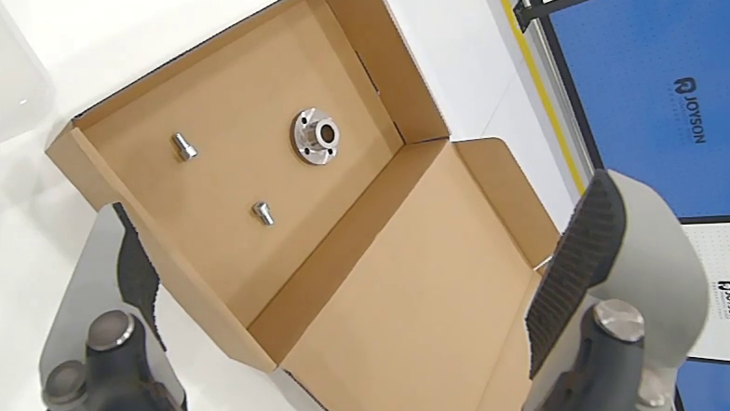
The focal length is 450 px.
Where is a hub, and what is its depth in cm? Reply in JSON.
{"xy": [315, 131], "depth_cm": 42.0}
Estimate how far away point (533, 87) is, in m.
2.04
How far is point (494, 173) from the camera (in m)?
0.49
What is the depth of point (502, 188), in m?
0.49
